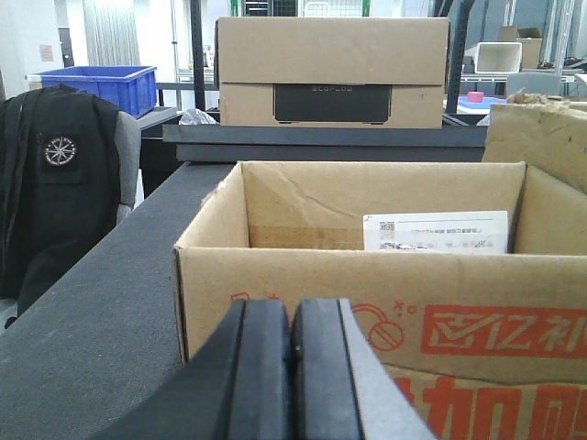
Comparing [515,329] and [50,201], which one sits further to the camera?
[50,201]

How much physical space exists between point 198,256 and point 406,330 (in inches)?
4.23

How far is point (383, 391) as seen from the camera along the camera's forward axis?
0.072 metres

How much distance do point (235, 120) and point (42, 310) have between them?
655 millimetres

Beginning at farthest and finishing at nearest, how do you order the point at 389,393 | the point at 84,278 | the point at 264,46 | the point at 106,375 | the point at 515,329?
the point at 264,46
the point at 84,278
the point at 106,375
the point at 515,329
the point at 389,393

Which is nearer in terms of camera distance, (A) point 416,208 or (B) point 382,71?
(A) point 416,208

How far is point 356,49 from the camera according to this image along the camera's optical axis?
94.1cm

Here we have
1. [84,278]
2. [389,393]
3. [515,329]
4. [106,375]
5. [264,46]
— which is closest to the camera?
[389,393]

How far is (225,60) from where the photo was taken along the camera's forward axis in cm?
96.3

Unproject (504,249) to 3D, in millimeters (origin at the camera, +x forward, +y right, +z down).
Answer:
(363, 177, 40)

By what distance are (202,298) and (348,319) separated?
146 millimetres

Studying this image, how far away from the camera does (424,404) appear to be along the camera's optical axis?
0.237m

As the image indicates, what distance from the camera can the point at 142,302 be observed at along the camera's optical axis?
0.450 meters

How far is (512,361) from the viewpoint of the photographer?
0.727 feet

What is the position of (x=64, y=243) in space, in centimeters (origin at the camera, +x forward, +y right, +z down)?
(109.0, -52.2, 10.4)

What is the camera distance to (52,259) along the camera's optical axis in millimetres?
1087

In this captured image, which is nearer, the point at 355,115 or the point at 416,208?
the point at 416,208

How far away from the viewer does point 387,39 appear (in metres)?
0.936

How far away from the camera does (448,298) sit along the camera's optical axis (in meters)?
0.213

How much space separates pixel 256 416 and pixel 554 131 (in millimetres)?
341

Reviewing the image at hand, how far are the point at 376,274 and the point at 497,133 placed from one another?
268 millimetres

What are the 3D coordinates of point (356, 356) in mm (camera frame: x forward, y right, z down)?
(81, 13, 28)
